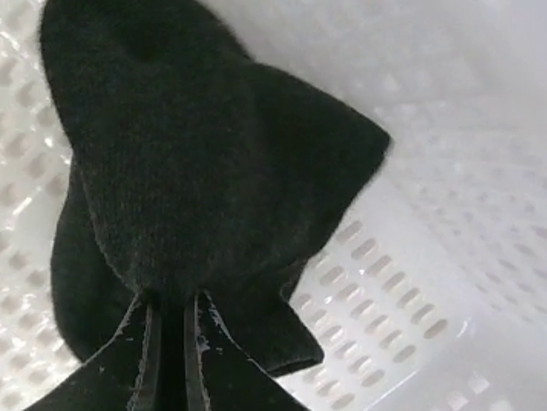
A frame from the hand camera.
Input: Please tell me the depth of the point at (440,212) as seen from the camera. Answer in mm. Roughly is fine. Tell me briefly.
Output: The depth is 217mm.
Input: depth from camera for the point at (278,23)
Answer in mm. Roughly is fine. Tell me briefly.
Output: 190mm from the camera.
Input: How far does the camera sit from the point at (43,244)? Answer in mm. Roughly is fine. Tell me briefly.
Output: Estimated at 213mm.
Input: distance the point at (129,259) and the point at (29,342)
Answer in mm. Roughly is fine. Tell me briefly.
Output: ~104mm
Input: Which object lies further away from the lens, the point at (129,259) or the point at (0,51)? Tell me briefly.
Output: I think the point at (0,51).
